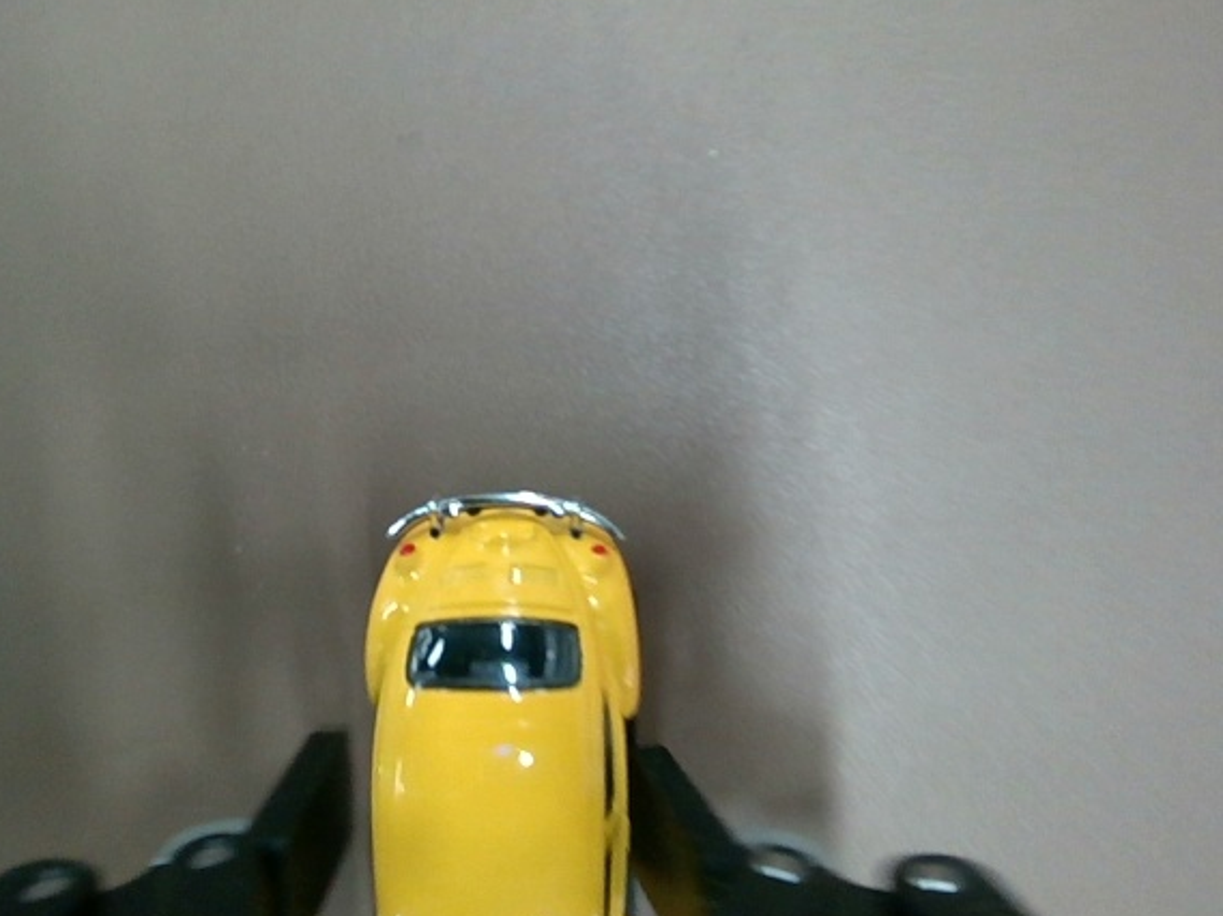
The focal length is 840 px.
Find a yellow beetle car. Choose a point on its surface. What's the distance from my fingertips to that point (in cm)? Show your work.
Where the fingertips would meet: at (489, 771), depth ≈ 16.4 cm
Yellow beetle car: at (504, 641), depth ≈ 12.7 cm
Forward = object depth − fingertip depth = 12.7 − 16.4 = -3.7 cm
Right of the fingertips ≈ 0.5 cm
Down from the fingertips ≈ -3.4 cm
Total distance = √(forward² + right² + down²) = √((-3.7)² + 0.5² + (-3.4)²) = 5.0 cm
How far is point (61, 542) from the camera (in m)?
0.159
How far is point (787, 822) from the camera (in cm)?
15.1
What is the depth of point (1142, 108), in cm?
14.0
